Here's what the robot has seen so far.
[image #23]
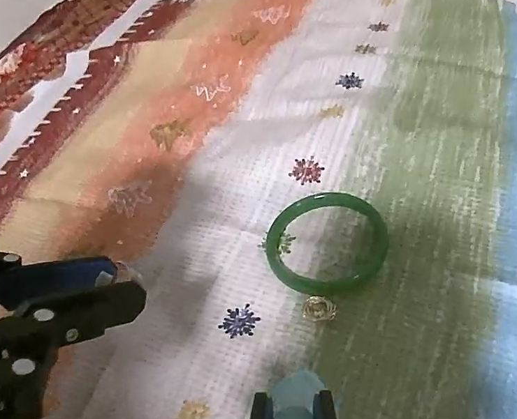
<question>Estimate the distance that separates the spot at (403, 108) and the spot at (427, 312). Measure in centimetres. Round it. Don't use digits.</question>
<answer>eighteen centimetres</answer>
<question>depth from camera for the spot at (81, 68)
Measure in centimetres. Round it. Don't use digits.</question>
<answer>fifty-two centimetres</answer>
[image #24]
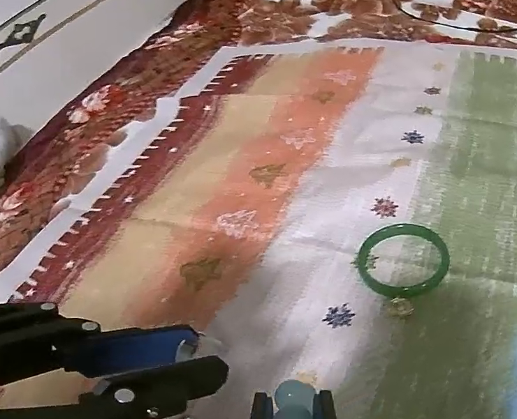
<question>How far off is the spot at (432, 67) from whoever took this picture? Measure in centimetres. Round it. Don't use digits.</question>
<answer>fifty-four centimetres</answer>
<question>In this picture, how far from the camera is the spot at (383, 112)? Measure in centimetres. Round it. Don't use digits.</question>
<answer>forty-nine centimetres</answer>
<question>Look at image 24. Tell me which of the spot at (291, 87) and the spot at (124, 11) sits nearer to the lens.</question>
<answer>the spot at (291, 87)</answer>
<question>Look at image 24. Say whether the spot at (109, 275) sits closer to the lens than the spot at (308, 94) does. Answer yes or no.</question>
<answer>yes</answer>
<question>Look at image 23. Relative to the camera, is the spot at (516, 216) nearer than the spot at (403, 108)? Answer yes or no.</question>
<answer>yes</answer>
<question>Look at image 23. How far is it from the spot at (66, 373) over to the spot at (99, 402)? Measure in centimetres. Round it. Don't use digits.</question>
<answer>three centimetres</answer>
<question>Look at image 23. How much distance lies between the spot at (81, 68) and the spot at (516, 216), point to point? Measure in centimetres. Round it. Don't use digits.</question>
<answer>fifty-three centimetres</answer>
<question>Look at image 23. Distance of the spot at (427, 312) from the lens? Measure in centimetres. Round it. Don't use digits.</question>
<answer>twenty-two centimetres</answer>
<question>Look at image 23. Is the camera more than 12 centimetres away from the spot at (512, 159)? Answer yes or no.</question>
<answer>yes</answer>
